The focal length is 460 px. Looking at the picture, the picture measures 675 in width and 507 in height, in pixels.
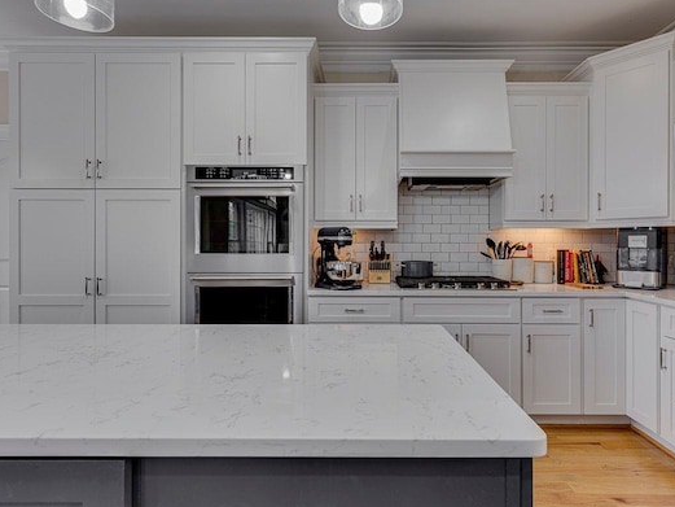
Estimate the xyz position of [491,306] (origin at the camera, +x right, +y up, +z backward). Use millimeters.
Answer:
(983, -339, -2946)

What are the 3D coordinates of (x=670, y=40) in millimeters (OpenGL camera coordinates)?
(1989, 1271, -2762)

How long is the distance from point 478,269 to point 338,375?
2737 millimetres

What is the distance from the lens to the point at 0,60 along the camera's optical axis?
137 inches

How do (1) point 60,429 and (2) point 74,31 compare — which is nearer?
(1) point 60,429

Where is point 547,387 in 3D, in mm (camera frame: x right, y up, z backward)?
(1349, -859, -2982)

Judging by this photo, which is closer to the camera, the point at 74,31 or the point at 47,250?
the point at 47,250

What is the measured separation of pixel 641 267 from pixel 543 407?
1.11m

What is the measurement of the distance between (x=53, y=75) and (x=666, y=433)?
4.16 metres

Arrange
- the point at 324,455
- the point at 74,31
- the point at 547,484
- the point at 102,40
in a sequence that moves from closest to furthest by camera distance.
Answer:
the point at 324,455
the point at 547,484
the point at 102,40
the point at 74,31

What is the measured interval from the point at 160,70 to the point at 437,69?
71.7 inches

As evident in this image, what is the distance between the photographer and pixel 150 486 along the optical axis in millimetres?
769

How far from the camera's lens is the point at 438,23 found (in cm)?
314

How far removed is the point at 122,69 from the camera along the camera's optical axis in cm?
282

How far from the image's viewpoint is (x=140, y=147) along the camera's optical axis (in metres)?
2.83

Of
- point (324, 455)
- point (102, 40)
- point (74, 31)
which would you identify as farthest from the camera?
point (74, 31)

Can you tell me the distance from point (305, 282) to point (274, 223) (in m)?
0.42

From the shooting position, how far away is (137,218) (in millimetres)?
2828

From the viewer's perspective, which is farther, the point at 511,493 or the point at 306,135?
the point at 306,135

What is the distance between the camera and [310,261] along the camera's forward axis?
2.99 meters

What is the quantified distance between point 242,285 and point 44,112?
1649mm

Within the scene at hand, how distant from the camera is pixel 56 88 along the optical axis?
2810 mm

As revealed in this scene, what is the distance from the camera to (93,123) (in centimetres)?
282
